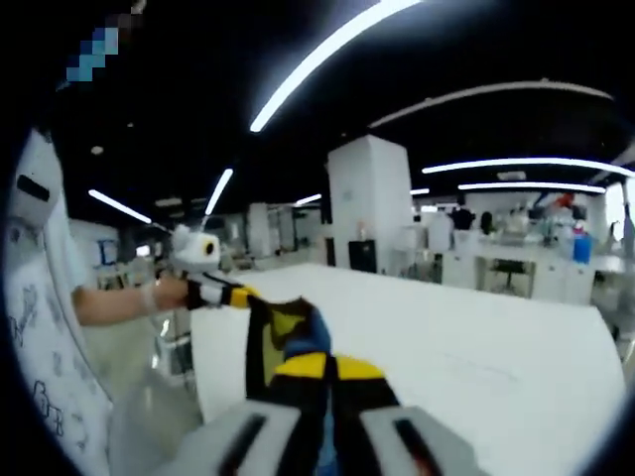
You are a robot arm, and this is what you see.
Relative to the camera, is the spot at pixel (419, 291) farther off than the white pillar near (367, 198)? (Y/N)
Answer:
N.
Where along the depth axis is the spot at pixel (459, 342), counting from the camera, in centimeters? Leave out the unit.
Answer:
49.6
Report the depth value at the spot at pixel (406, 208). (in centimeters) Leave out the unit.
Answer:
322.0
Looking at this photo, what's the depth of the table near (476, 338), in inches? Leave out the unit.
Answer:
19.1
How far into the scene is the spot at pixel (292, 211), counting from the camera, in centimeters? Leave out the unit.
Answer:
617.3
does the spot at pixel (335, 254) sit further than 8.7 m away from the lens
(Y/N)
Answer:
N.
